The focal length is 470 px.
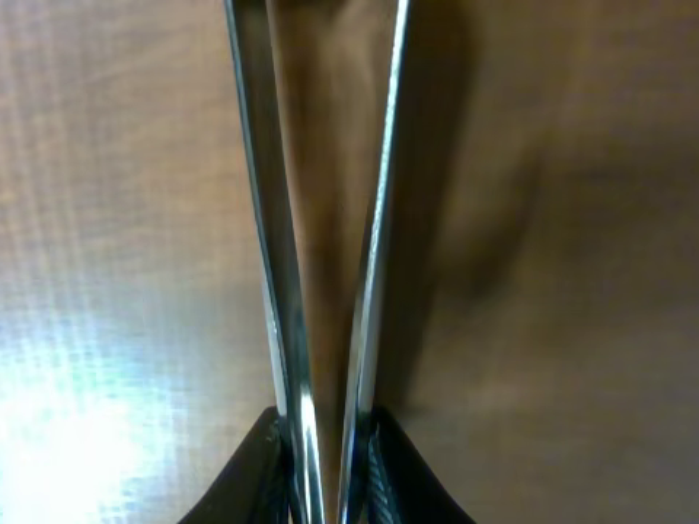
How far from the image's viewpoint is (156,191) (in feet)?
0.245

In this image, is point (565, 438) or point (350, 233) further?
point (565, 438)

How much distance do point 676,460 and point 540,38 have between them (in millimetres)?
100

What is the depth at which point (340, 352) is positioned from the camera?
89 mm

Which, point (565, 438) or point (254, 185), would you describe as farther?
point (565, 438)

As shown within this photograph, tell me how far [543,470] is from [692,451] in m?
0.035

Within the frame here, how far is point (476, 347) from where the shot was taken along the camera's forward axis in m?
0.093

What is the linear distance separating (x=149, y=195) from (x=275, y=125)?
2.3cm

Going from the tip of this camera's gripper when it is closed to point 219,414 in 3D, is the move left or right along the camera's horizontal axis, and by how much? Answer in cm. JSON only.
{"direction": "left", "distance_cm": 2.2}

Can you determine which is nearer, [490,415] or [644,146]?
[644,146]

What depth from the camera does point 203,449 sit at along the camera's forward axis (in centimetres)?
9.7

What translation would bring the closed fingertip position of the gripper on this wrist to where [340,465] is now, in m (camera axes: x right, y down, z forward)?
(0.003, 0.008, 0.003)

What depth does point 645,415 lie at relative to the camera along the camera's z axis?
104 millimetres

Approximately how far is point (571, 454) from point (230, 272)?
0.281 ft

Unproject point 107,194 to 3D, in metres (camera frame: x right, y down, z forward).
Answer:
(-0.039, -0.011, 0.074)

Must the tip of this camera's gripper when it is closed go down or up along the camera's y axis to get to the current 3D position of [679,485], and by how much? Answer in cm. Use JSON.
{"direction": "down", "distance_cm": 1.9}

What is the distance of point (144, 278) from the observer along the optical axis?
0.080m

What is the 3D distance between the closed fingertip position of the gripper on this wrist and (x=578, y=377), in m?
0.053

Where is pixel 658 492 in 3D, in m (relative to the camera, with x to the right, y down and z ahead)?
(0.074, 0.055, 0.115)

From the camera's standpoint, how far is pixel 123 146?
0.234 feet

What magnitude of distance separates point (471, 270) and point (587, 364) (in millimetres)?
35

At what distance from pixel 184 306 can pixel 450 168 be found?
0.052m

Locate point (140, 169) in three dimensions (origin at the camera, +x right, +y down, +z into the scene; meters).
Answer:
(-0.033, -0.015, 0.073)

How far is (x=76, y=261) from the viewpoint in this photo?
78 mm

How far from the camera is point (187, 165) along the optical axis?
7.3cm
